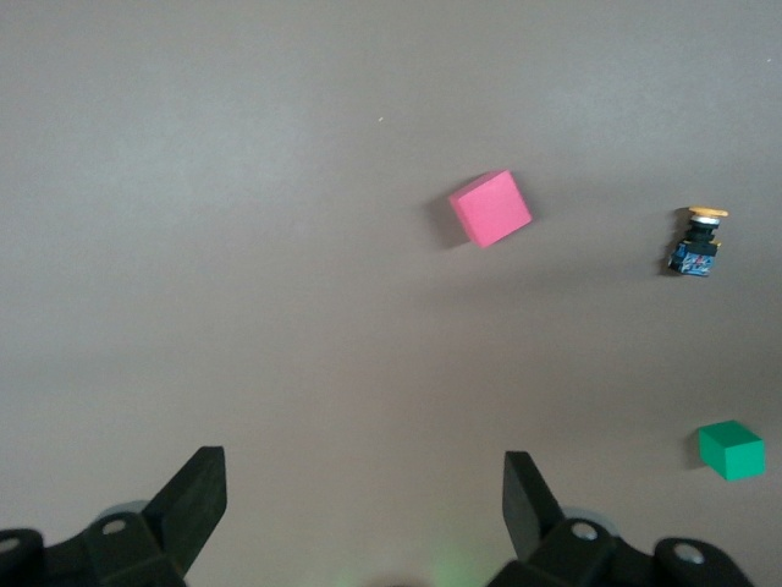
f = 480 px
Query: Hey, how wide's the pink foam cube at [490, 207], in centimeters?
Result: 7 cm
